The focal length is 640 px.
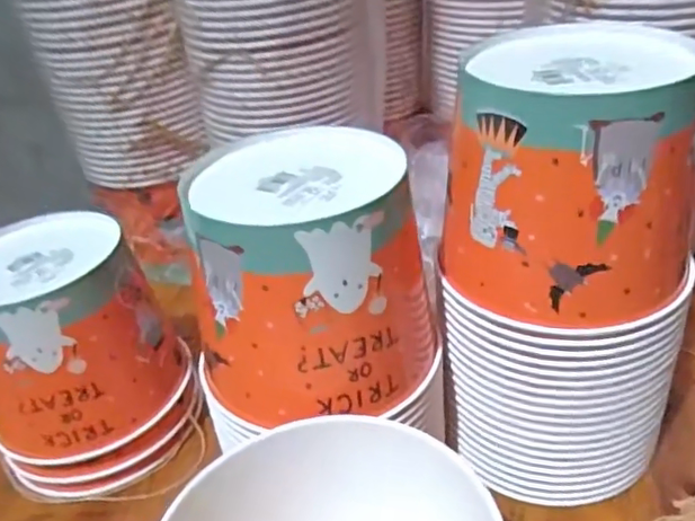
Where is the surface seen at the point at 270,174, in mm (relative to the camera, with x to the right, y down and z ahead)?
(-46, -52, 390)

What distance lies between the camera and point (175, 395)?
517 mm

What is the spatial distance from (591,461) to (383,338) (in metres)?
0.180

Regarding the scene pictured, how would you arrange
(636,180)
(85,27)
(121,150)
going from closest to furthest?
(636,180)
(85,27)
(121,150)

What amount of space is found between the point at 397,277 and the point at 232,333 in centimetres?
9.7

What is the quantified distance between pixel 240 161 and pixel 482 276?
0.166 metres

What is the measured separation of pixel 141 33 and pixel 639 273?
0.482 m

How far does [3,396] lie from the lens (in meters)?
0.455

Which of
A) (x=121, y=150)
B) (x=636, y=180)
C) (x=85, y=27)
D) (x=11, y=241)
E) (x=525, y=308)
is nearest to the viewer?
(x=636, y=180)

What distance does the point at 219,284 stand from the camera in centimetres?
34.7

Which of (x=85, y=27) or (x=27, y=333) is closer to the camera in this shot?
(x=27, y=333)

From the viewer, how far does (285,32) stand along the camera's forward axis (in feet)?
1.825

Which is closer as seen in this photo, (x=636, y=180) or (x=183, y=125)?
(x=636, y=180)

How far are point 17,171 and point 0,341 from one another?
891 millimetres

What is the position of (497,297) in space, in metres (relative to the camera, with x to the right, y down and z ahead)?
(0.090, 0.022, 0.381)

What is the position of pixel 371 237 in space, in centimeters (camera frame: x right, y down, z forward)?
(1.2, -1.2, 33.5)

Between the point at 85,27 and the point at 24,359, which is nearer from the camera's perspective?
the point at 24,359

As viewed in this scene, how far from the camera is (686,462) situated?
46.1 centimetres

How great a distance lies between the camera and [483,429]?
0.445m

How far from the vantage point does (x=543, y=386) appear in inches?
16.17

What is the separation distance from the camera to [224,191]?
37.2 cm

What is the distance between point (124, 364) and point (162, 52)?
1.009 ft

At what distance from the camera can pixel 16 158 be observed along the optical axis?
3.883ft
